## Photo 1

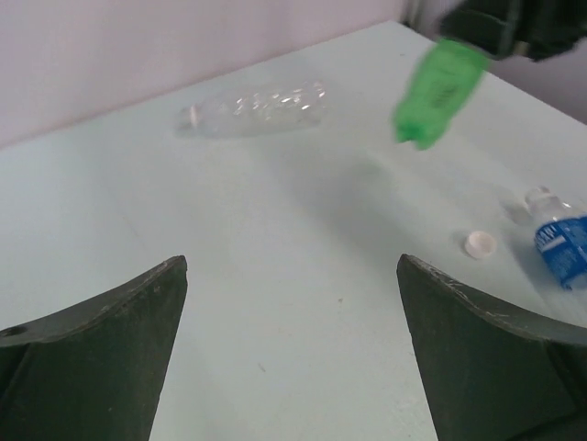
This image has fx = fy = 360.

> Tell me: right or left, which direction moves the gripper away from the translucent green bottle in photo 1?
left
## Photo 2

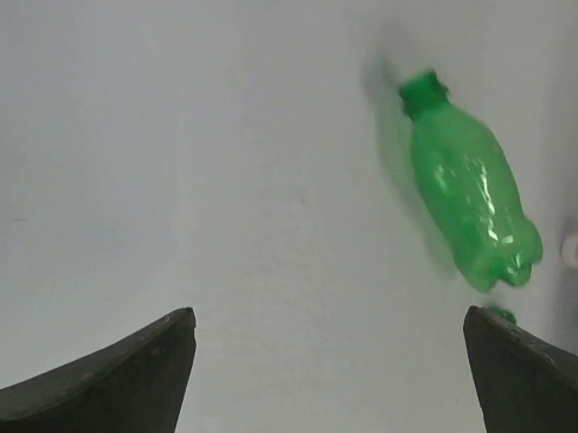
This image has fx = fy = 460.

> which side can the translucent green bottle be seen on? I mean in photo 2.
right
